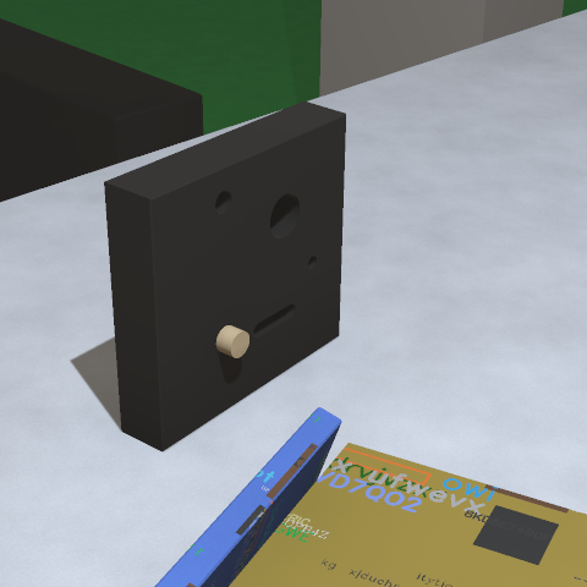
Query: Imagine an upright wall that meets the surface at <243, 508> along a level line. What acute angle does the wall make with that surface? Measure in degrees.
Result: 72
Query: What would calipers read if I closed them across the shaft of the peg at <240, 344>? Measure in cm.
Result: 1.0
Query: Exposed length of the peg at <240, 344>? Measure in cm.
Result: 0.7
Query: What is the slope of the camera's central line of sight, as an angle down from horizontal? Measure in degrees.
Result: 29
